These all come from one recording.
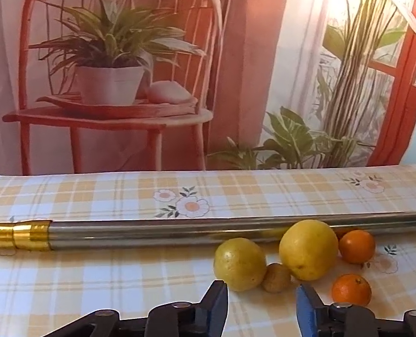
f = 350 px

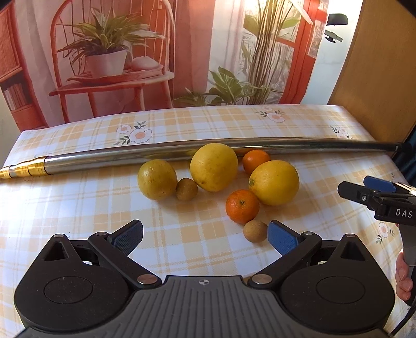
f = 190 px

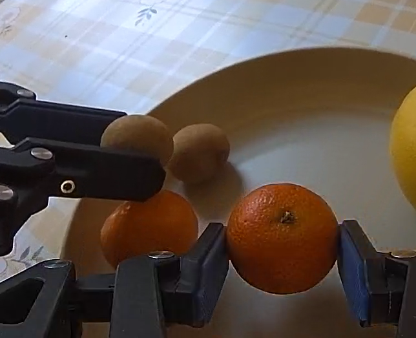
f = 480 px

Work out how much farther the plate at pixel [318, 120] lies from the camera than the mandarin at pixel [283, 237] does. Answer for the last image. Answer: 3.7 inches.
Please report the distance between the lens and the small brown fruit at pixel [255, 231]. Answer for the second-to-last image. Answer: 7.5 inches.
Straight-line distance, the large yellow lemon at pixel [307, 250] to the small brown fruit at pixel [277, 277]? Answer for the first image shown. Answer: 1.4 inches.
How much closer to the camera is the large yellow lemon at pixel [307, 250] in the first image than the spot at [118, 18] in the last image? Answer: 2.6 inches.
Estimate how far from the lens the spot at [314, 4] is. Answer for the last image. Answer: 11.6 inches.
